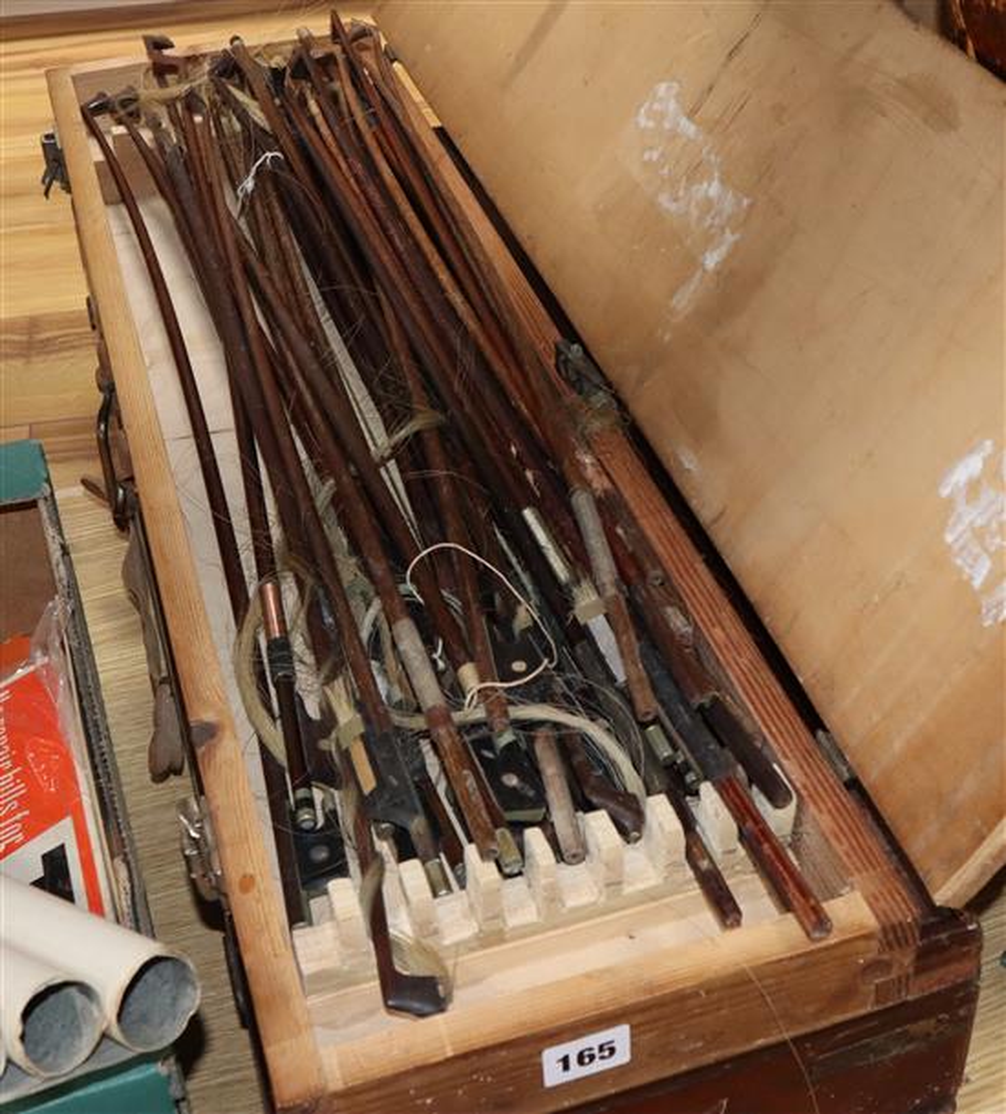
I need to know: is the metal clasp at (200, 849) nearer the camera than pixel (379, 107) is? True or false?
true
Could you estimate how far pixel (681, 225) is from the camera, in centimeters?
136.2 cm
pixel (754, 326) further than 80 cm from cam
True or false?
true
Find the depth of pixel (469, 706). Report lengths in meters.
1.242 m
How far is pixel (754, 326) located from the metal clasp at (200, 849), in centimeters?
40.6 cm
